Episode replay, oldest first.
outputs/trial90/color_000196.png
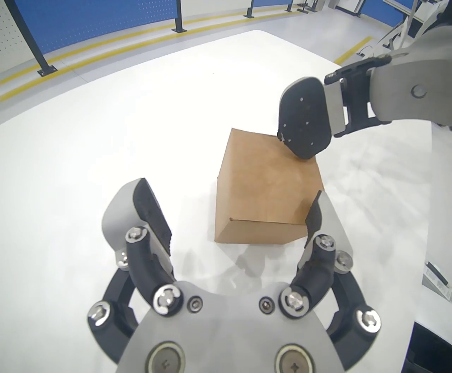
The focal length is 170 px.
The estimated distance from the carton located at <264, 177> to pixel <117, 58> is 216 centimeters.
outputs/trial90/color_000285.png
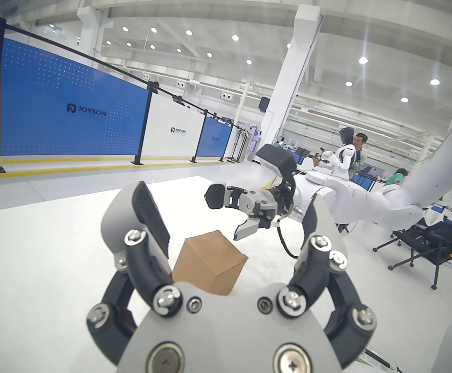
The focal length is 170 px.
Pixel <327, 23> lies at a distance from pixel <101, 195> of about 576 centimeters.
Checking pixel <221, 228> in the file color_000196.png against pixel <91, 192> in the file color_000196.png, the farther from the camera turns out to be pixel <91, 192> in the file color_000196.png.
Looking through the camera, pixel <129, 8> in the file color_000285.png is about 481 centimeters away.
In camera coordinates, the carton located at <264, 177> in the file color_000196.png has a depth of 14 centimeters.
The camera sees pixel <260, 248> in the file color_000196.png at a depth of 19 centimeters.
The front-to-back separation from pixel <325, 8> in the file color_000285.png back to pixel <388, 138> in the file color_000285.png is 190 centimeters.
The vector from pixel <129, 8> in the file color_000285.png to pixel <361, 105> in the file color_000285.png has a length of 805 centimeters.
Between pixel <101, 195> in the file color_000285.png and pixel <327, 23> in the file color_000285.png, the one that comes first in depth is pixel <101, 195> in the file color_000285.png.
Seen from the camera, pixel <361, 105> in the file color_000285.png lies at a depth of 529 centimeters.
